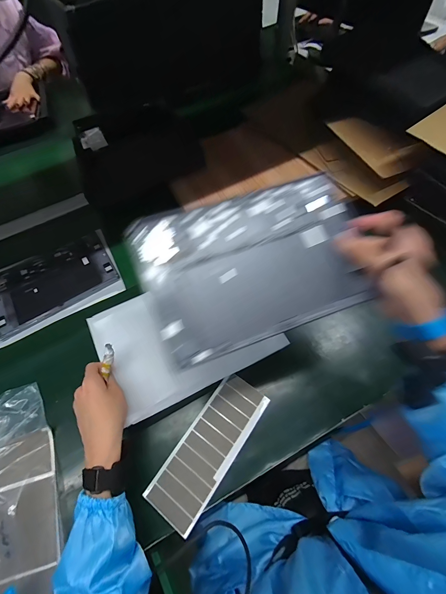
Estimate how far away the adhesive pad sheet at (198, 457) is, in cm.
41.7
